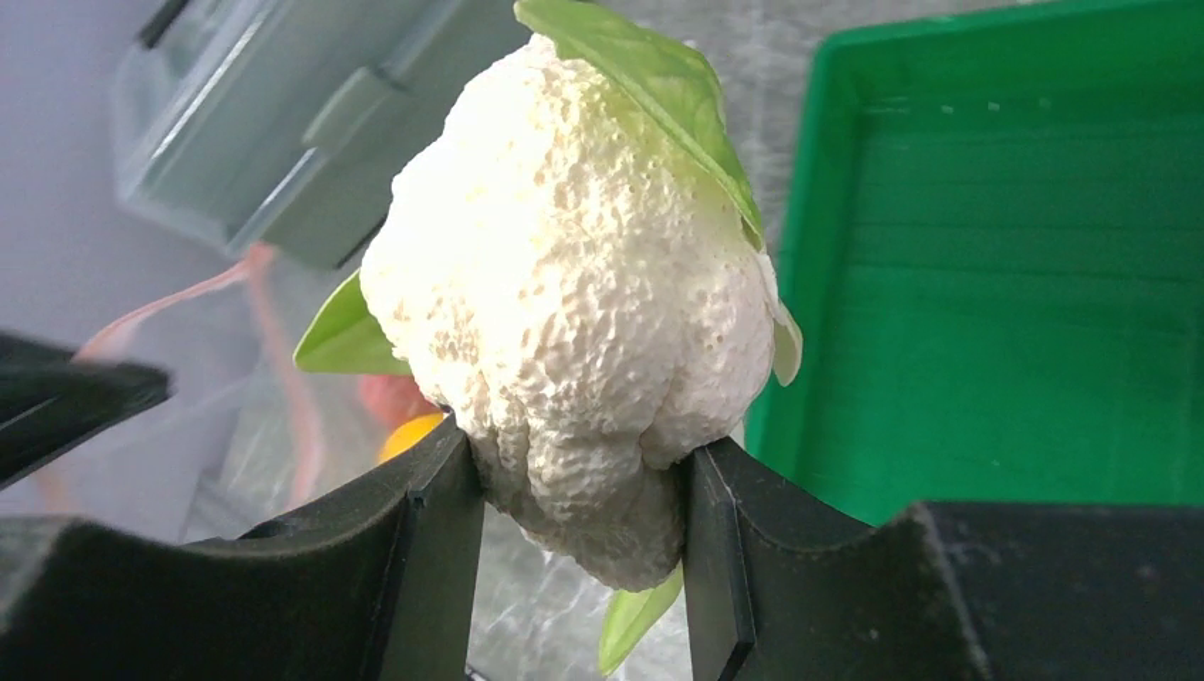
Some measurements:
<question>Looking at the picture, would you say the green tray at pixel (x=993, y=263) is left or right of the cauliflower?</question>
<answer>right</answer>
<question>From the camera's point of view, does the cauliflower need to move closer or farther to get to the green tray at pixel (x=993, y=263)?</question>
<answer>farther</answer>
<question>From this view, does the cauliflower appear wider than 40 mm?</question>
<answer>yes</answer>
